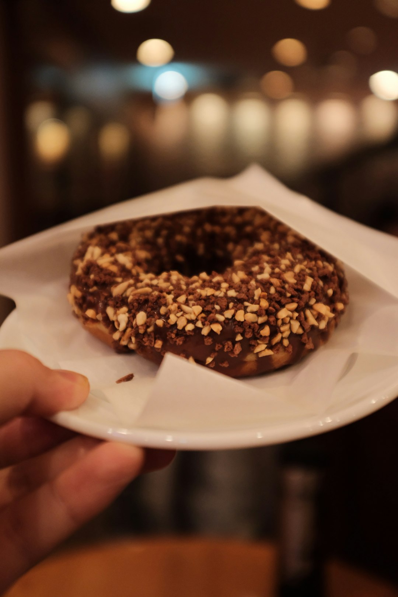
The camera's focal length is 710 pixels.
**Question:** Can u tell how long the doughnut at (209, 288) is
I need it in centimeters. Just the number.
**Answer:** 8.8

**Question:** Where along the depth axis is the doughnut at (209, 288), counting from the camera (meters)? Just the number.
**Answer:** 0.220

